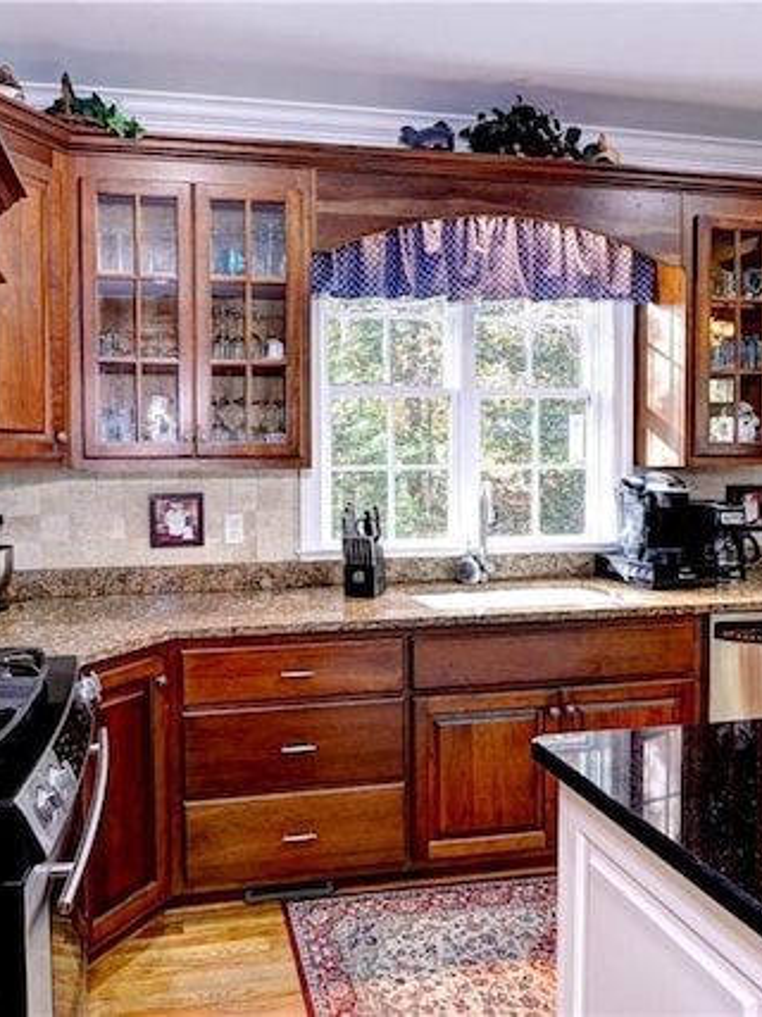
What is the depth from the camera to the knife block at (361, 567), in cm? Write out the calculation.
Edge pixels: (363, 536), (363, 598)
Actual size across the line of sight ≈ 21.2 cm
Size in pixels = 598 - 536 = 62 px
Focal length ≈ 830 px
Distance from the camera = focal length * actual size / size in pixels = 830 * 21.2 / 62 = 283.8 cm
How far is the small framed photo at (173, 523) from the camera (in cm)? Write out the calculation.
Edge pixels: (148, 520), (204, 520)
Actual size across the line of sight ≈ 20.0 cm
Size in pixels = 204 - 148 = 56 px
Distance from the camera = focal length * actual size / size in pixels = 830 * 20.0 / 56 = 296.4 cm
